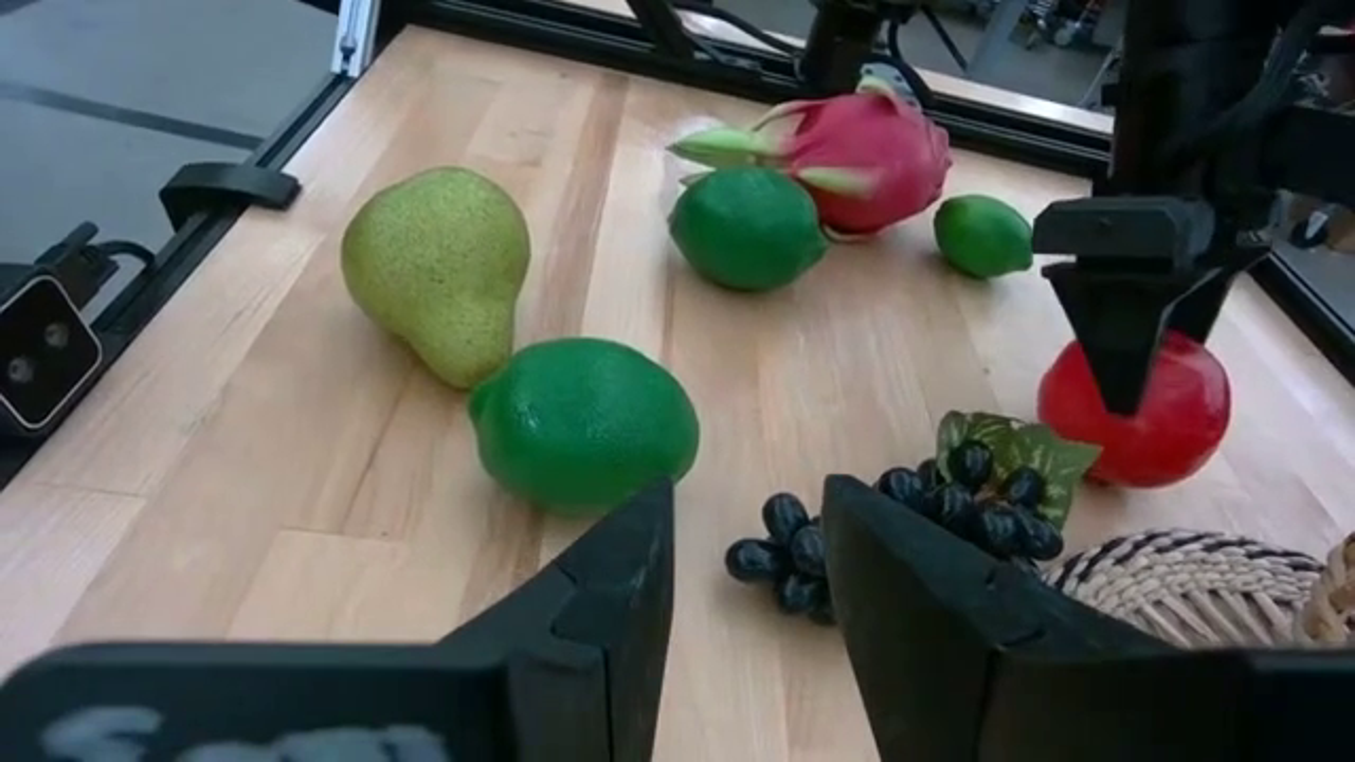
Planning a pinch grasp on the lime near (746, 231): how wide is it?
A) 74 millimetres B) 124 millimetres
A
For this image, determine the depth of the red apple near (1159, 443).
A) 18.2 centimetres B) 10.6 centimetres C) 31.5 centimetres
C
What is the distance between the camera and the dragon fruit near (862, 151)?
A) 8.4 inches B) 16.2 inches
B
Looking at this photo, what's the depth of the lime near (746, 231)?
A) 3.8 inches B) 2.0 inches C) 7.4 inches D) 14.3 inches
D
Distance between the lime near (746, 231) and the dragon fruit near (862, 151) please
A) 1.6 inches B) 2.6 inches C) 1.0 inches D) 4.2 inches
D
